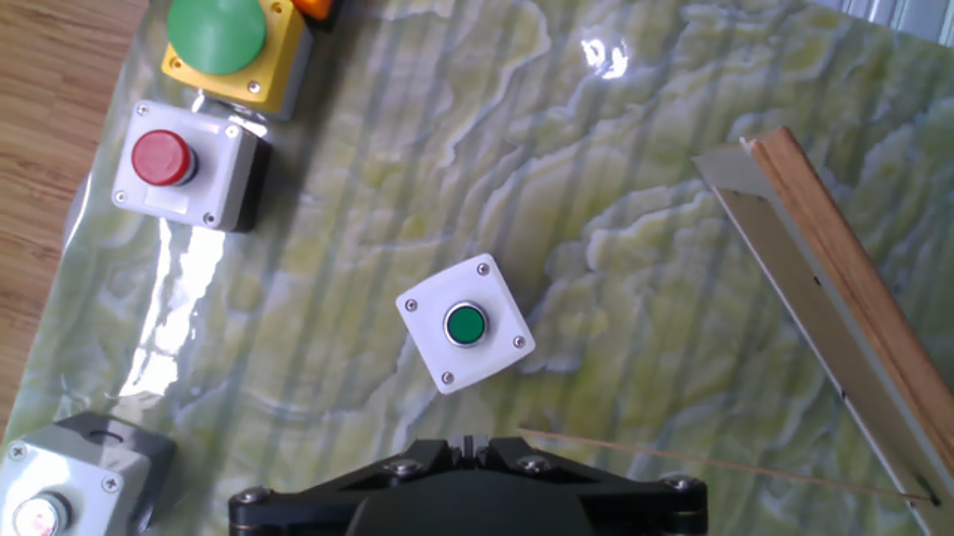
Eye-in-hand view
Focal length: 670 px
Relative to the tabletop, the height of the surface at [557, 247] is 0.000 metres.
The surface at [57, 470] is 0.086 metres above the tabletop.
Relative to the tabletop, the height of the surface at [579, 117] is 0.000 metres.
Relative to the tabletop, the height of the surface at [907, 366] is 0.250 metres.
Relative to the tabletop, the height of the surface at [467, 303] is 0.084 metres.
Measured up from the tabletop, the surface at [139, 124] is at 0.067 metres.
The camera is 0.505 metres above the tabletop.
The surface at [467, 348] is 0.075 metres above the tabletop.
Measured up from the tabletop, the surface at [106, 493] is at 0.083 metres.
